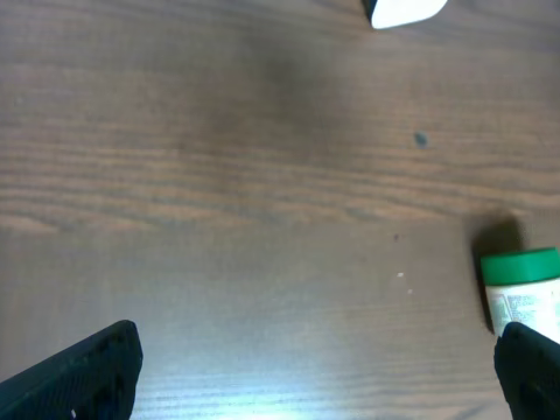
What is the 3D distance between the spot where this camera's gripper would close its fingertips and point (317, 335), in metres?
0.25

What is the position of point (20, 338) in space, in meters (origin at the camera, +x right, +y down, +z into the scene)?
(-0.196, 0.098, 0.304)

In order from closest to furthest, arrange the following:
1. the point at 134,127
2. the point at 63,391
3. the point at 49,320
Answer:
the point at 63,391
the point at 49,320
the point at 134,127

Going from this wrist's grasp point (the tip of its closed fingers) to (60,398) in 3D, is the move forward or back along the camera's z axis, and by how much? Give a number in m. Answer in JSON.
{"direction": "back", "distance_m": 0.023}

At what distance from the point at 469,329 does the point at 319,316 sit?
14.9 cm

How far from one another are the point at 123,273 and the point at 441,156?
0.31 metres

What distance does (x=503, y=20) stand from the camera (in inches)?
16.13

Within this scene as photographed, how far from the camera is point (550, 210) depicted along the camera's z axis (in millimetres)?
378

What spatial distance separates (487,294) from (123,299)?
33.1 centimetres

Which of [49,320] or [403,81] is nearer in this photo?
[49,320]

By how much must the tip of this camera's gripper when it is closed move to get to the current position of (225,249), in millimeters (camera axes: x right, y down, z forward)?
(-54, 0, 238)

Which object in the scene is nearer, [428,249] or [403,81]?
[428,249]

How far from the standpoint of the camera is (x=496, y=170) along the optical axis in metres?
0.38

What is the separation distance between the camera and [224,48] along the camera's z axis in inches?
14.25

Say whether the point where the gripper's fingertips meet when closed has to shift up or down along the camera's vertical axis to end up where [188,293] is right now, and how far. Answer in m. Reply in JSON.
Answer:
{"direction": "down", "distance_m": 0.036}

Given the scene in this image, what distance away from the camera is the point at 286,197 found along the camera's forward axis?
1.135 ft

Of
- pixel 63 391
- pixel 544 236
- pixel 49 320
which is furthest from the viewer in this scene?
pixel 544 236

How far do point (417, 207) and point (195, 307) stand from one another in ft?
0.73

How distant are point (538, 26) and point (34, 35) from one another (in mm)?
522

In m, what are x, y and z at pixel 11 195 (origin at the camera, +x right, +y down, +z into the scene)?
(-0.212, -0.012, 0.320)

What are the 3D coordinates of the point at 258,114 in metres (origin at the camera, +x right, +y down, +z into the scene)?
(-0.019, -0.088, 0.355)

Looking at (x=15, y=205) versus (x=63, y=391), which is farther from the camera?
(x=15, y=205)

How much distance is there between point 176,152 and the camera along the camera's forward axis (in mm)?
341

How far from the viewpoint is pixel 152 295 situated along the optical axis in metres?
0.32

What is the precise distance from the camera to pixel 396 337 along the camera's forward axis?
0.34 m

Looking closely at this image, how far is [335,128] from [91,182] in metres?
0.22

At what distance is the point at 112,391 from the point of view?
8.8cm
